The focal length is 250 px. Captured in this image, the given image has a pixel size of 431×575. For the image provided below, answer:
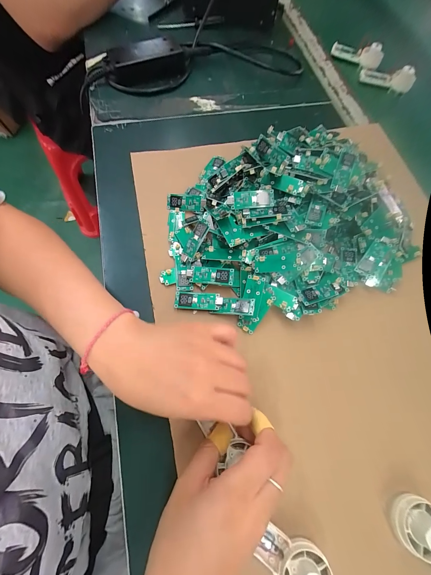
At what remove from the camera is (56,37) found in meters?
0.424

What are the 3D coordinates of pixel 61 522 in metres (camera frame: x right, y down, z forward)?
(-0.107, 0.163, 0.171)

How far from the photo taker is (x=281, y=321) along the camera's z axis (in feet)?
0.875

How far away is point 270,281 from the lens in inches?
10.86

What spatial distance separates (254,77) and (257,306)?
1.416 feet

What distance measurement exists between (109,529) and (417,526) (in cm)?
28.7

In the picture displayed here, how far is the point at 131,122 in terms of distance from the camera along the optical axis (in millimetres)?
372

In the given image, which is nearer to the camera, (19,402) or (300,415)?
(19,402)

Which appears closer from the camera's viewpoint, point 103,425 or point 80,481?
point 80,481

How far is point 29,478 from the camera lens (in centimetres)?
16.2

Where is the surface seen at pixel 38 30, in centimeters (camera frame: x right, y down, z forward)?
(-30.0, -43.4, 41.9)

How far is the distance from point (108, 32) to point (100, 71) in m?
0.104

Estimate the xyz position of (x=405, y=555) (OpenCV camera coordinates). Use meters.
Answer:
(0.154, 0.217, 0.201)

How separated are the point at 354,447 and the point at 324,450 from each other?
2.8 cm

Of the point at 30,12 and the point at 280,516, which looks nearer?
the point at 280,516

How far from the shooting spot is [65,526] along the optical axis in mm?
174

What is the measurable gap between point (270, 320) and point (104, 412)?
211 mm

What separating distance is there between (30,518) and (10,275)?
0.178m

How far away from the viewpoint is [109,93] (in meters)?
0.389

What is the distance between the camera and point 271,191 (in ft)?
0.896

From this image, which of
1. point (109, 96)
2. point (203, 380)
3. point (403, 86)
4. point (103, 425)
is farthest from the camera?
point (403, 86)

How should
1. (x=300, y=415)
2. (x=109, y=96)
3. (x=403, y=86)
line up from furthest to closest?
1. (x=403, y=86)
2. (x=109, y=96)
3. (x=300, y=415)

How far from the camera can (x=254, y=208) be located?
0.277 meters
